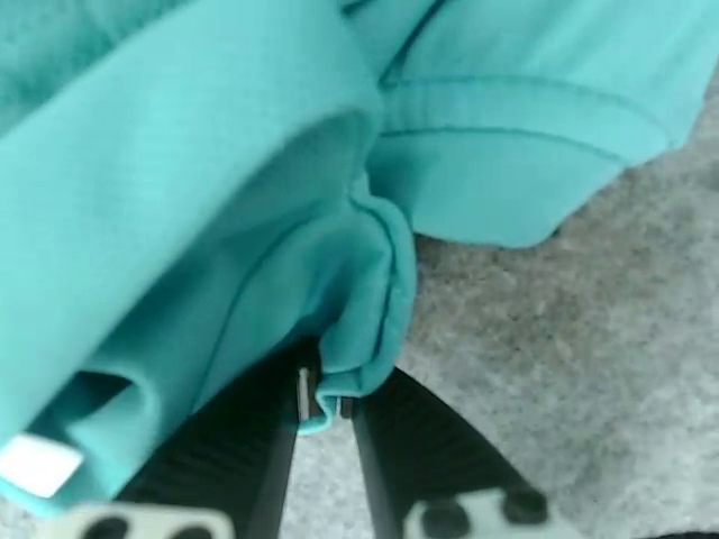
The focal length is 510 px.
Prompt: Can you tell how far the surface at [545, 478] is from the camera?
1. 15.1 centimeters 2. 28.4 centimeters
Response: 1.

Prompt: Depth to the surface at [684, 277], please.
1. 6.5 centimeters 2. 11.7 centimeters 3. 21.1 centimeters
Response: 2.

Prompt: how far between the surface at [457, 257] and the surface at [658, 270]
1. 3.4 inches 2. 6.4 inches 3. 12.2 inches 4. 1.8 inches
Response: 4.

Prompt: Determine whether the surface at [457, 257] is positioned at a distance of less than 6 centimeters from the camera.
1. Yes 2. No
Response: 2.

